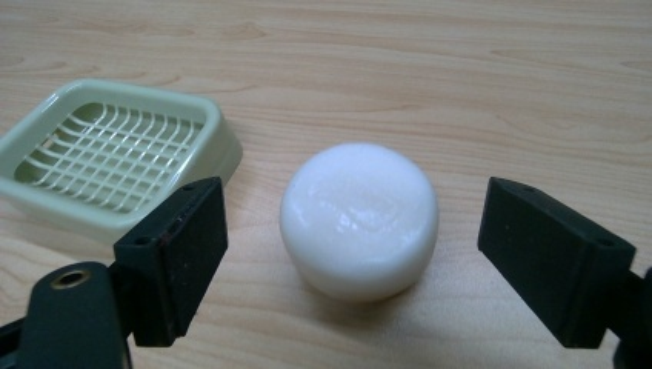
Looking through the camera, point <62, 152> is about 19.8 centimeters away.
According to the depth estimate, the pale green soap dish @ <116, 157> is 19.2 centimeters from the camera.
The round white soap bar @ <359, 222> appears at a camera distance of 12.5 centimeters.
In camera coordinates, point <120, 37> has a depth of 29.9 centimeters.
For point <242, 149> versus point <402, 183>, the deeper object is point <242, 149>.
